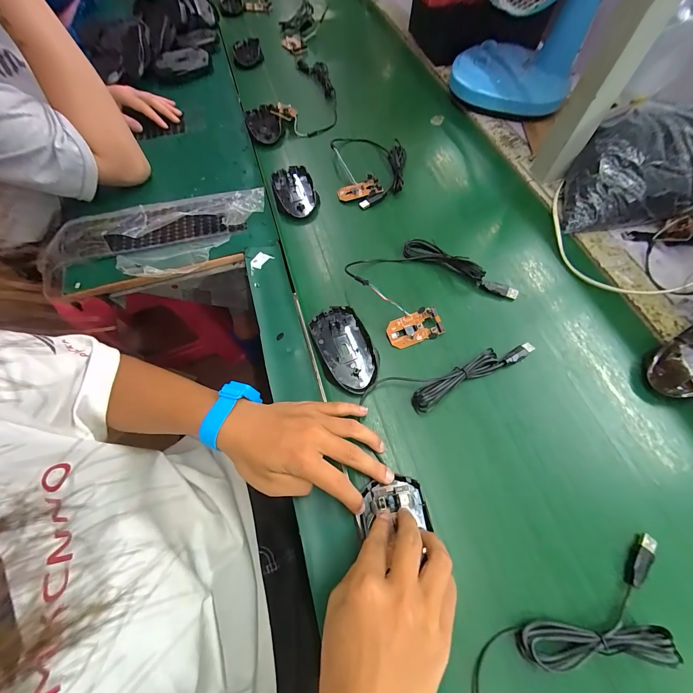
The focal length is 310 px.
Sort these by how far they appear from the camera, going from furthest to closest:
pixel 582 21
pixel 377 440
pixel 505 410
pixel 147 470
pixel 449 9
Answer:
pixel 449 9, pixel 582 21, pixel 147 470, pixel 505 410, pixel 377 440

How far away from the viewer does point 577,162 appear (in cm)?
43.7

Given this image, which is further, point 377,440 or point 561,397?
point 561,397

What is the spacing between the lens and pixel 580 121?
40.2 centimetres

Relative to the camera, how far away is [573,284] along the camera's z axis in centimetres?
41.1

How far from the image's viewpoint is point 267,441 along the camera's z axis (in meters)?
0.274

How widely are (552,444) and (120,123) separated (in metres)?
0.721

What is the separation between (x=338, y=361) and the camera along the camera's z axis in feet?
1.179

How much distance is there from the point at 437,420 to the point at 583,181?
0.395 metres

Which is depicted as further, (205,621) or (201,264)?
(201,264)

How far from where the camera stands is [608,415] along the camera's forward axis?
1.079 ft

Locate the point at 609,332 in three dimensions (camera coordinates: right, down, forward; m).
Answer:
(0.327, -0.017, 0.379)

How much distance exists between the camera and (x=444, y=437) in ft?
1.131

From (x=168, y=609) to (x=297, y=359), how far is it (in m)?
0.288

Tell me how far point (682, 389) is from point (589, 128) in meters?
0.352

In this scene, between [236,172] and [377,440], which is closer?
[377,440]

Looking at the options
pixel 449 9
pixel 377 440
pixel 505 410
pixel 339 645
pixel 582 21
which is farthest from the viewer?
pixel 449 9

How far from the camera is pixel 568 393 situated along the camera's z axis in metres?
0.339

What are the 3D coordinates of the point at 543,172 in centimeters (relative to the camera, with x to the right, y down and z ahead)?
(30.4, -26.9, 47.2)

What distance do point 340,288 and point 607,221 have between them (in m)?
0.387

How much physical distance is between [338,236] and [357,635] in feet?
1.362

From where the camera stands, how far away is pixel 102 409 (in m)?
0.331

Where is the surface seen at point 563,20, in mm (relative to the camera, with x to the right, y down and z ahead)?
(354, -533, 498)
